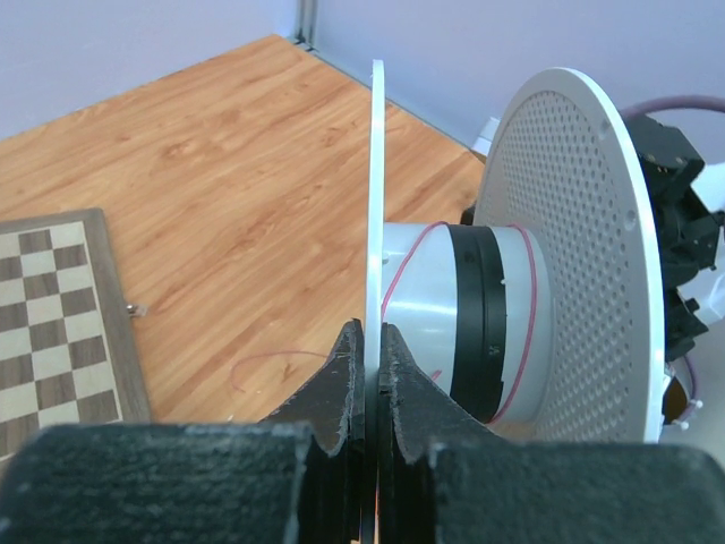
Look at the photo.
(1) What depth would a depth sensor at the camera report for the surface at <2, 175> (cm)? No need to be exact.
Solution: 61cm
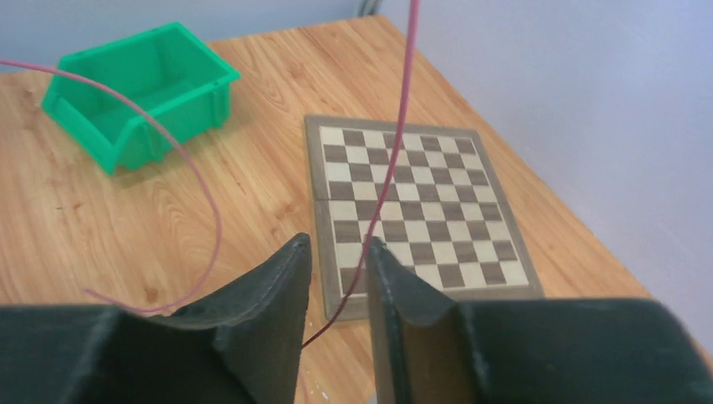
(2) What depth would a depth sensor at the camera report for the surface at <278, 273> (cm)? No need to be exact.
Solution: 10cm
